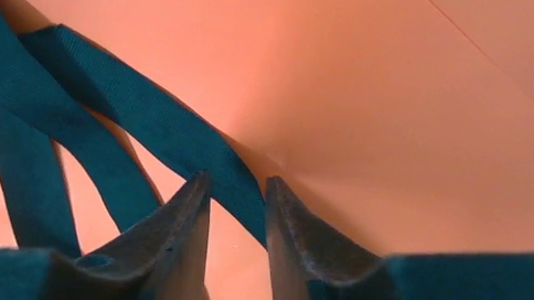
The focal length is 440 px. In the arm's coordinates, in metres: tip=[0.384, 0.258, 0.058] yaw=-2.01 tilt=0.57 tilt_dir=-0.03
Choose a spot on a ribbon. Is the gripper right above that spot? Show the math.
Ribbon: pixel (141, 111)
Where the gripper would land: (241, 174)
Error right in the picture ≈ -0.035 m
Error up in the picture ≈ 0.021 m
Picture right, in the arm's axes = (cos(yaw), sin(yaw)) = (cos(-2.01), sin(-2.01)) = (-0.425, -0.905)
Picture up, in the arm's axes = (-sin(yaw), cos(yaw)) = (0.905, -0.425)
Move = error right * picture right + error up * picture up = -0.035 * (-0.425, -0.905) + 0.021 * (0.905, -0.425) = (0.034, 0.023) m
Target = tip + move = (0.384, 0.258) + (0.034, 0.023) = (0.418, 0.281) m
Distance to move = sqrt(0.034^2 + 0.023^2) = 0.041 m
Lined up (within 0.02 m)? 0.041 >= 0.02, so no
